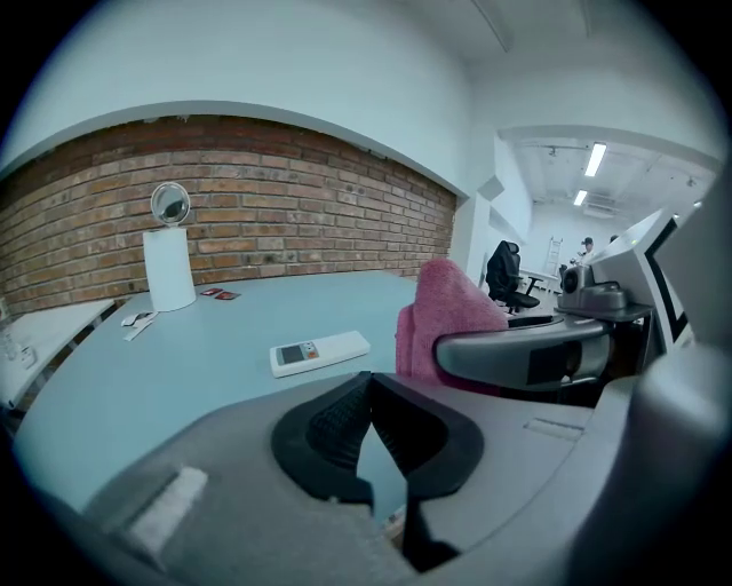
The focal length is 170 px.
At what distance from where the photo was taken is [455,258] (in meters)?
1.470

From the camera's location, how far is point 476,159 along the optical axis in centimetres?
115.2

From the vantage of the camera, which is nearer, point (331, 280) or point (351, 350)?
point (351, 350)

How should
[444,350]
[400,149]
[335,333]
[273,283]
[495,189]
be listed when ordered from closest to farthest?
1. [444,350]
2. [335,333]
3. [273,283]
4. [400,149]
5. [495,189]

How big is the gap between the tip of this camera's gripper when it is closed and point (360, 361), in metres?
0.173

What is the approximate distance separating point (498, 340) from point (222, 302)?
0.588 meters

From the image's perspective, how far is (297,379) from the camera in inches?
8.48

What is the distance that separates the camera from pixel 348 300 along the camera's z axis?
0.522 m

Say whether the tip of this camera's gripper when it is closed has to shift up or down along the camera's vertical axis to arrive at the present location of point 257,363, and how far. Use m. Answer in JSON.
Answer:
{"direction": "down", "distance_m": 0.064}

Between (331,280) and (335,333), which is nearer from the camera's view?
(335,333)

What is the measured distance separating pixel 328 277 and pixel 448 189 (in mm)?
1169

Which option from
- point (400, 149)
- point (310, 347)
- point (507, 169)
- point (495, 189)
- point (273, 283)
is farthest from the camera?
point (507, 169)

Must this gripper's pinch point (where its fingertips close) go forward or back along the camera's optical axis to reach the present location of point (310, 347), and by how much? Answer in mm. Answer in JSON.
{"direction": "forward", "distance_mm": 152}

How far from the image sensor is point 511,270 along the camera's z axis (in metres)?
1.982

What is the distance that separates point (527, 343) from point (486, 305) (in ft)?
0.137

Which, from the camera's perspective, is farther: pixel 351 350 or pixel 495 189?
pixel 495 189

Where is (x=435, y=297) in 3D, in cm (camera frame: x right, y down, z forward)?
(4.6, 0.7, 12.0)

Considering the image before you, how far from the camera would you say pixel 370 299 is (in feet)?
1.806

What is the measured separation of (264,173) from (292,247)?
1.083 ft

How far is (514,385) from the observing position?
70 mm

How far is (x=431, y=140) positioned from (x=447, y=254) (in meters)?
0.955

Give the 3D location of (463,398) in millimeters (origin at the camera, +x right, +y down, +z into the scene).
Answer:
(44, 53, 69)

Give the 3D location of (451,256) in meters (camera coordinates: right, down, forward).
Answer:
(0.743, -0.287, 1.504)

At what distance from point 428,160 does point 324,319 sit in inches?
42.87

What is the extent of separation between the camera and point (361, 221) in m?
0.886

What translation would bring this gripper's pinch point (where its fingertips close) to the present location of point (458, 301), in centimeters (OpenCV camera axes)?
(5.2, -4.4, 0.1)

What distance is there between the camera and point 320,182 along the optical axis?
701 millimetres
